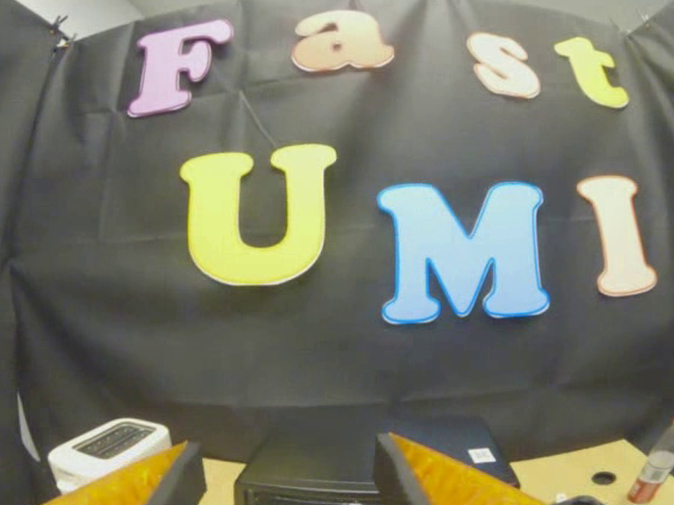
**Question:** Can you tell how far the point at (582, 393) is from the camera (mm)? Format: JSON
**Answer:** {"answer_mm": 693}

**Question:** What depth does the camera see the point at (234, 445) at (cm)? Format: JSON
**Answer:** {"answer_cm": 72.7}

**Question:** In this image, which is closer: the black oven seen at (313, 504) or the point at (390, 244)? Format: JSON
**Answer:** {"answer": "black oven seen at (313, 504)"}

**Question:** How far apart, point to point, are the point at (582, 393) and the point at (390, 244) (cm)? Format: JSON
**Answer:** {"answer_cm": 60.0}

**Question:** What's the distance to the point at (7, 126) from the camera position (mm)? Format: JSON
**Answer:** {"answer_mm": 683}

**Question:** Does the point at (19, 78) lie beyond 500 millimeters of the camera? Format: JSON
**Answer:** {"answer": true}

